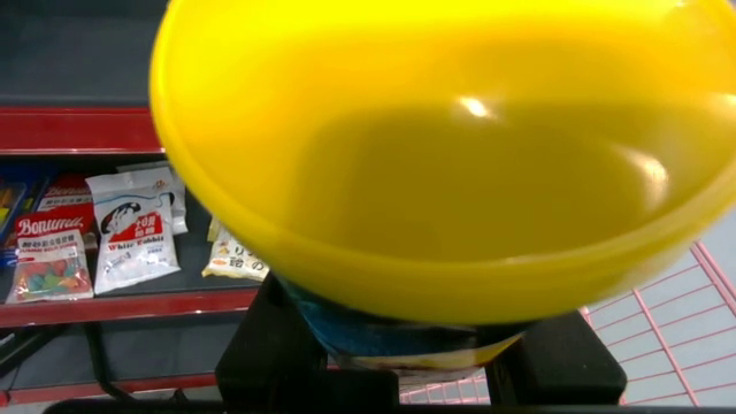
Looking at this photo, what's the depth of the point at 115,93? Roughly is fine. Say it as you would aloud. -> thirteen inches
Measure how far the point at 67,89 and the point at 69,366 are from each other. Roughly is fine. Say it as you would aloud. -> thirty-seven inches
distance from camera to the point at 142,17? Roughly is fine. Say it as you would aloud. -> sixteen inches
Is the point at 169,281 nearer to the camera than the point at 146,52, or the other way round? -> the point at 146,52
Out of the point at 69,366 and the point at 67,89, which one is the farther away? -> the point at 69,366
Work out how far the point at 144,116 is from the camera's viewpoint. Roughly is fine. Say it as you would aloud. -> thirteen inches
